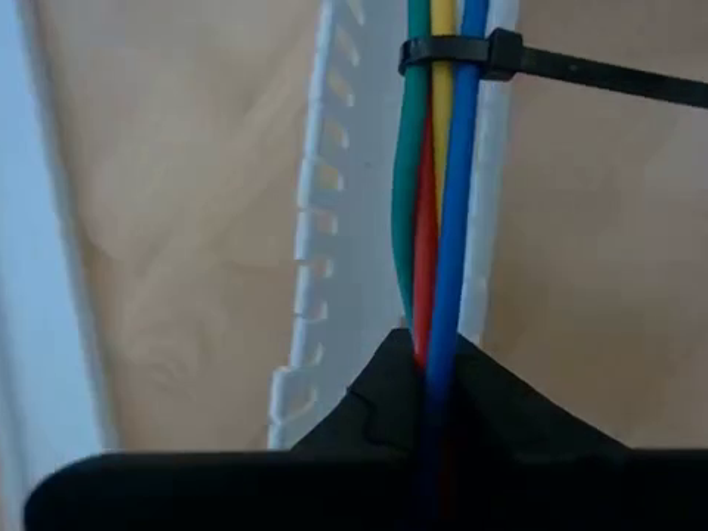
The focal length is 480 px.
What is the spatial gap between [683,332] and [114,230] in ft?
0.690

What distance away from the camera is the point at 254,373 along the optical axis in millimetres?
179

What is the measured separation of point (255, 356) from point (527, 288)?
0.100 metres

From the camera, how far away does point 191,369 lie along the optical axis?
0.187 metres

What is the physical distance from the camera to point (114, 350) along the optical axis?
0.198m

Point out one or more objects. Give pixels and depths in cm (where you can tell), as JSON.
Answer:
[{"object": "black zip tie", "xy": [463, 55]}, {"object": "bench", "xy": [179, 223], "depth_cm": 19.2}, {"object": "cables", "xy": [427, 192]}]

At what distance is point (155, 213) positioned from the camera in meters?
0.195

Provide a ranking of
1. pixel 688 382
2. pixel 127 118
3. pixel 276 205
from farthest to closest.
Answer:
pixel 127 118 > pixel 276 205 > pixel 688 382

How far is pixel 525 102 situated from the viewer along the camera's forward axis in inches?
6.07

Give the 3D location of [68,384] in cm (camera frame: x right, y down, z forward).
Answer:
(-11.4, 4.8, 19.8)

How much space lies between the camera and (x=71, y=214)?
0.679 feet

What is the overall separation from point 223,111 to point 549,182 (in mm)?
124

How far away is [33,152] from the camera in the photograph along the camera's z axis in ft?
0.690

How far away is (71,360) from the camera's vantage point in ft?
0.648

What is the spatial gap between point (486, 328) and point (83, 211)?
169 mm

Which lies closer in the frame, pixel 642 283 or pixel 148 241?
pixel 642 283

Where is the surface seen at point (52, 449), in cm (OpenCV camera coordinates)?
(-12.2, 7.4, 20.0)

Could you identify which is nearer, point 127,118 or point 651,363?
point 651,363
